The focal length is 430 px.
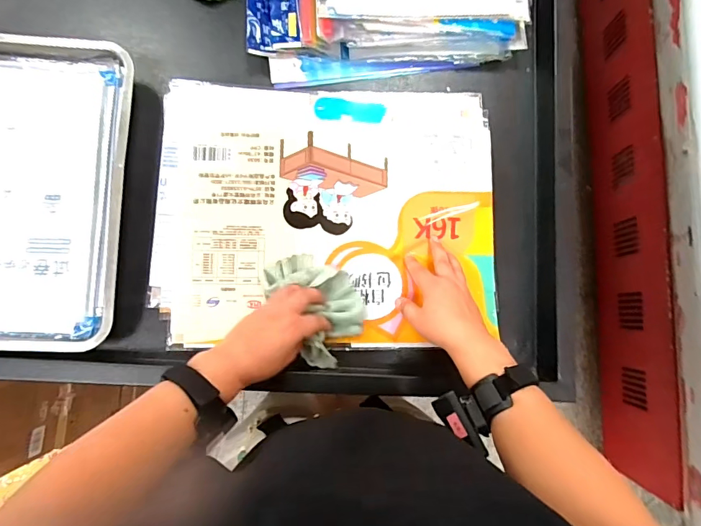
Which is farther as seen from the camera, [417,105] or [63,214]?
[417,105]

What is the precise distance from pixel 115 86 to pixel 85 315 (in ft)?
0.957

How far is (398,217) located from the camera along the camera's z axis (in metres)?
0.583

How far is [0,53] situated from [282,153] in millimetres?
370

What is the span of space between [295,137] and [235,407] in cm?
93.9

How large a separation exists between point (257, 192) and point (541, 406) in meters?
0.417

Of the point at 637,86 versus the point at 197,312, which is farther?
the point at 637,86

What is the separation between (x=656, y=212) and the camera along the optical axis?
1.020m

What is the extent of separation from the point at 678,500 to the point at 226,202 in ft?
3.677

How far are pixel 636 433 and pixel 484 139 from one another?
3.177ft

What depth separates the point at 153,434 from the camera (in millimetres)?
355

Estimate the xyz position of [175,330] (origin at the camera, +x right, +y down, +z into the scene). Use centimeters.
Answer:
(-22.6, 8.6, 55.4)

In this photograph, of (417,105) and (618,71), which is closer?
(417,105)

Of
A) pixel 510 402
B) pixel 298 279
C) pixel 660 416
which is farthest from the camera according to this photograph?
pixel 660 416

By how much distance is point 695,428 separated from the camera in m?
0.793

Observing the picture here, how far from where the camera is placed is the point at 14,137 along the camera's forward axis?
1.777 ft

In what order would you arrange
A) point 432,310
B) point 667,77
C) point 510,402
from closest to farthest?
point 510,402 < point 432,310 < point 667,77

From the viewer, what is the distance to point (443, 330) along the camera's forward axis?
482 millimetres

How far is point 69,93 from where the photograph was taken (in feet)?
1.795

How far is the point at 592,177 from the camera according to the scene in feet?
4.437

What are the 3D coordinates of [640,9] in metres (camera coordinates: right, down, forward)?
(0.734, -0.642, 1.087)

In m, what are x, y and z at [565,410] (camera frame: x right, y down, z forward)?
(0.654, 0.449, 1.303)

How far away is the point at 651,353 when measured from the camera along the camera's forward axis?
1.060 m
